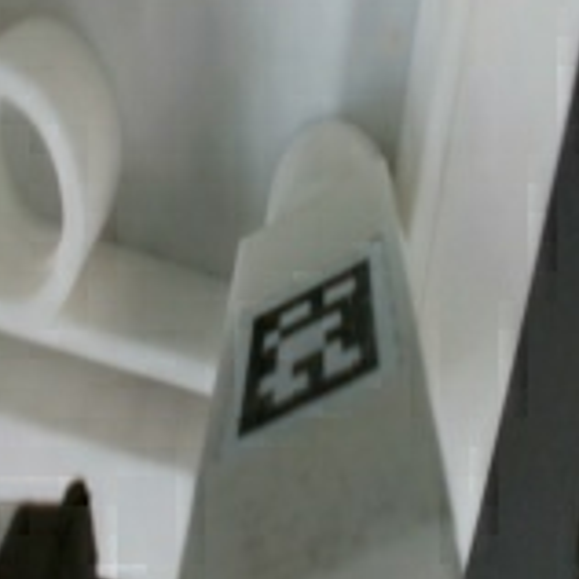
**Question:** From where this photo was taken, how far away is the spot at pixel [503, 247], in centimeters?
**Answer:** About 11.6 cm

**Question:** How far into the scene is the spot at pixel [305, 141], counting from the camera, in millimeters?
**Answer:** About 136 mm

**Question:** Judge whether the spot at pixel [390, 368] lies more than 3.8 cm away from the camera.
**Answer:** Yes

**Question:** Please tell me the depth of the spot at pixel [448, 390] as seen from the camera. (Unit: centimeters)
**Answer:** About 12.5 cm

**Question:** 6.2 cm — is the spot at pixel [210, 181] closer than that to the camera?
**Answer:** No

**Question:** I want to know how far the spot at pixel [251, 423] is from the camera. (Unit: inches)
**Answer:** About 3.2 in

